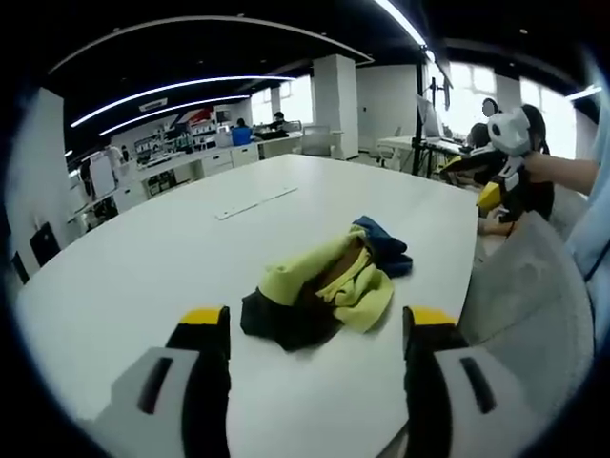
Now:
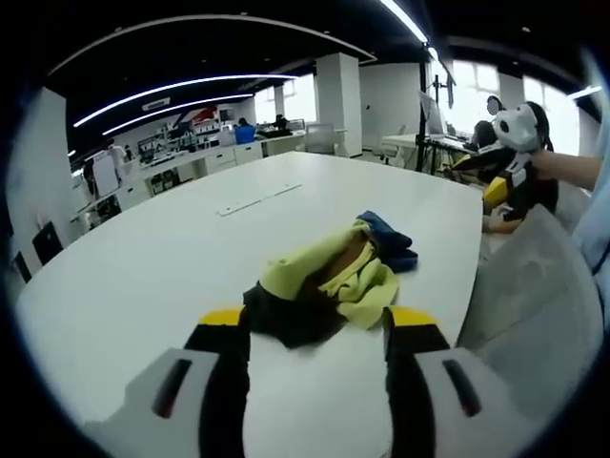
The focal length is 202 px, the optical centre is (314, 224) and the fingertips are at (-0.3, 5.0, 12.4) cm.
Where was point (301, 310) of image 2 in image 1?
[299, 315]
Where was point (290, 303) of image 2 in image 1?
[288, 309]
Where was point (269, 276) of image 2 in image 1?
[268, 282]
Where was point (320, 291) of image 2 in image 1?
[317, 296]
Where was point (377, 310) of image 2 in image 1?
[373, 314]
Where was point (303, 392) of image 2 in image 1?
[302, 393]
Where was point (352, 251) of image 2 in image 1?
[348, 257]
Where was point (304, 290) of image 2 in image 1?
[302, 296]
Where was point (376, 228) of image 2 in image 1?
[372, 234]
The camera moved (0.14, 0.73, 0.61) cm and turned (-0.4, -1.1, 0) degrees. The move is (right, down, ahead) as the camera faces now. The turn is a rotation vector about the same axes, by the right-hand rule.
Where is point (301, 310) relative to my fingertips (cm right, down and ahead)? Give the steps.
Match in image 1: (299, 315)
Lens distortion: small
With the camera's turn undone = (299, 315) rotated by (0.4, 1.1, 0) degrees = (303, 313)
Disparity in y = 313 − 310 = 3 px, too small to triangulate
Depth by eye ≈ 21.2 cm
Right of the camera ≈ -1.4 cm
Down from the camera ≈ 9.7 cm
From the fingertips = (right, down, depth) − fingertips = (-1.4, 9.7, 21.2) − (-0.3, 5.0, 12.4) = (-1.1, 4.7, 8.8) cm
If I closed now, would that point be between the fingertips? no
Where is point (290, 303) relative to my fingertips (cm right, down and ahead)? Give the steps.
Match in image 1: (288, 309)
Lens distortion: small
With the camera's turn undone = (288, 309) rotated by (0.4, 1.1, 0) degrees = (292, 307)
Disparity in y = 307 − 303 = 4 px, too small to triangulate
Depth by eye ≈ 20.9 cm
Right of the camera ≈ -2.6 cm
Down from the camera ≈ 8.8 cm
From the fingertips = (right, down, depth) − fingertips = (-2.6, 8.8, 20.9) − (-0.3, 5.0, 12.4) = (-2.3, 3.8, 8.5) cm
If I closed now, would that point be between the fingertips? no
